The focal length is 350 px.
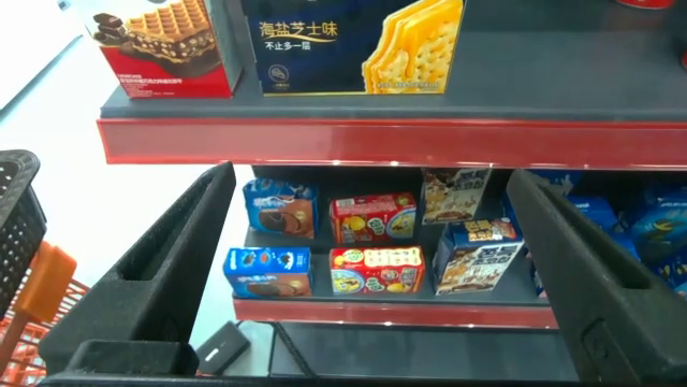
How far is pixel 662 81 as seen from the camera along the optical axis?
301 mm

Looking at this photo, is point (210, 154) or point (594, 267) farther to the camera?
point (210, 154)

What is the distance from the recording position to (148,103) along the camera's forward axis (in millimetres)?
286

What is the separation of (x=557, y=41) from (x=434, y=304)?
1.295 feet

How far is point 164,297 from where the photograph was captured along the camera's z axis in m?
0.080

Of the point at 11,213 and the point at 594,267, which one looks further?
the point at 11,213

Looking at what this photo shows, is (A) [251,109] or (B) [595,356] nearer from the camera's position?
(B) [595,356]

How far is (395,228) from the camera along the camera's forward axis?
1.991ft

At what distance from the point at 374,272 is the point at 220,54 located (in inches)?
14.37

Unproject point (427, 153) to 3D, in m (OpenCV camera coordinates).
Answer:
(0.069, -0.037, 0.287)

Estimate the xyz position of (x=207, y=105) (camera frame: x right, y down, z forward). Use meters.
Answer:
(-0.110, -0.074, 0.283)

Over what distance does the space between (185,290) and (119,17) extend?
24.2 cm

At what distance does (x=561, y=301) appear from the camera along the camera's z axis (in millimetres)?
96

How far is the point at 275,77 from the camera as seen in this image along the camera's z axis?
0.278m

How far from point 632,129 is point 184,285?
33.6 cm

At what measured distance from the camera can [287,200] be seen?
58.5 centimetres

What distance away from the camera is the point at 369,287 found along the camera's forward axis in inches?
21.65
